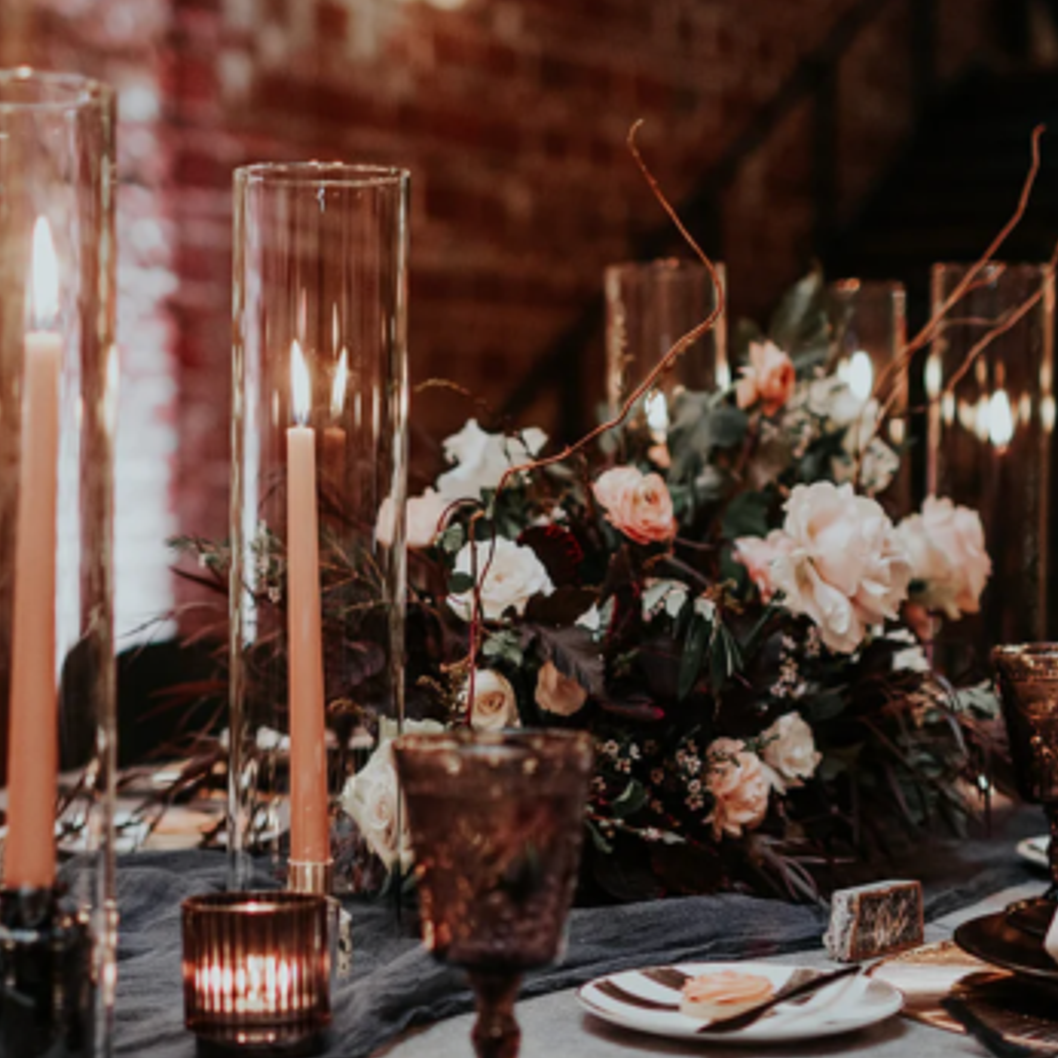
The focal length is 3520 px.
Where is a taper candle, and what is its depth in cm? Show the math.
Position in the image: (35, 579)
Edge pixels: (29, 885), (41, 218)
Size in pixels = sqrt((41 - 29)**2 + (885 - 218)**2) = 667 px
Physical size ~ 30.3 cm
Depth = focal length * physical size / size in pixels = 3520 * 30.3 / 667 = 159.9 cm
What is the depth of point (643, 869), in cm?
213.5
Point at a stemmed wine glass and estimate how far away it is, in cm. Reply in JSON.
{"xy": [496, 866], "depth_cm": 151.7}
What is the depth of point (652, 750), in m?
2.12
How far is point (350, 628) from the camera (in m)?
1.97
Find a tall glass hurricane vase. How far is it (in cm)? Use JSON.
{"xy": [25, 558], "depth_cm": 158.3}
